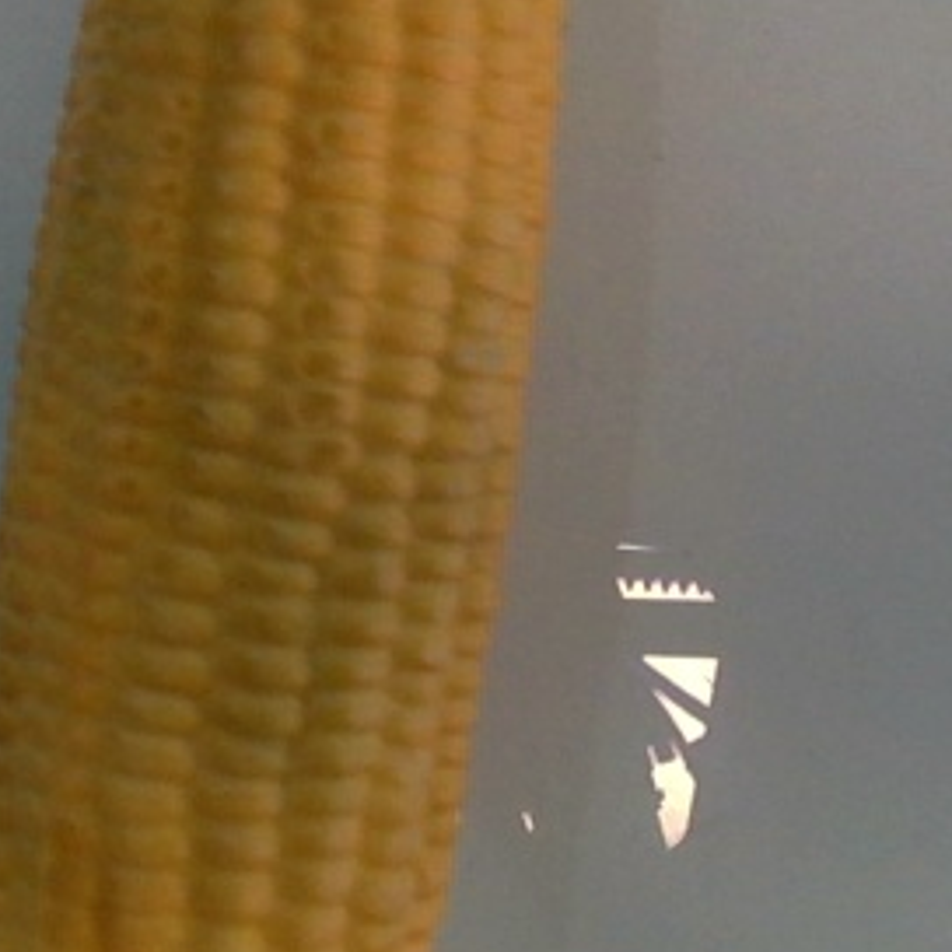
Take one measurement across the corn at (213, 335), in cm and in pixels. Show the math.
Actual size: about 4.6 cm
Edges: (30, 309), (522, 380)
Size in the image = sqrt((522 - 30)^2 + (380 - 309)^2) = 497 px
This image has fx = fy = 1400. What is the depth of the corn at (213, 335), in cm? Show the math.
Depth = focal length * actual size / size in the image = 1400 * 4.6 / 497 = 13.0 cm
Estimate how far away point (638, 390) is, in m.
0.17
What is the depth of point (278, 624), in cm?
11.9
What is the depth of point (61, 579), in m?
0.12
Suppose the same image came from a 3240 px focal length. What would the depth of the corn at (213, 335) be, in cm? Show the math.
Depth = focal length * actual size / size in the image = 3240 * 4.6 / 497 = 30.0 cm
